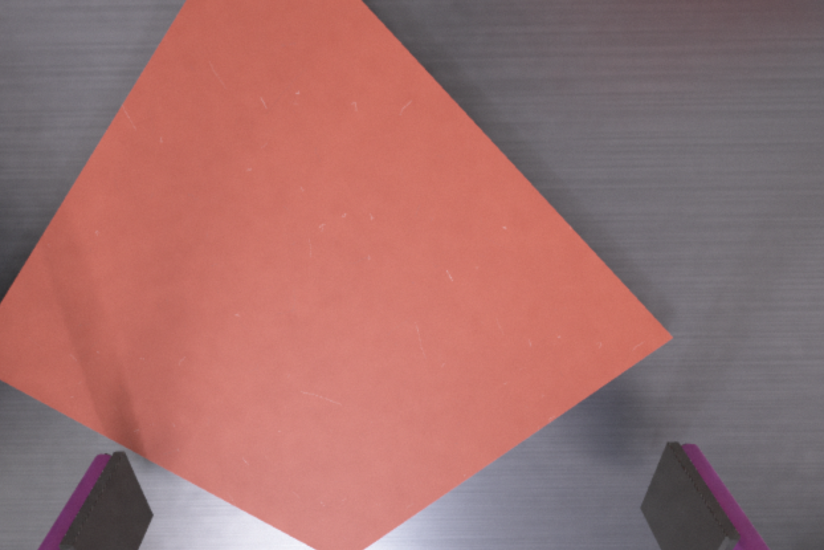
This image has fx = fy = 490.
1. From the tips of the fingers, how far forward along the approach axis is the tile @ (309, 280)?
0.6 centimetres.
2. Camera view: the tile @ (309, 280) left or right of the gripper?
Left.
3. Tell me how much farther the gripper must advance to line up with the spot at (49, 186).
0.8 centimetres.
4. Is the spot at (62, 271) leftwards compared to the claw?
Yes.
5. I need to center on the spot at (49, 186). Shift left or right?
Left.
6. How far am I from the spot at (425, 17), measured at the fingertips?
8.1 centimetres.
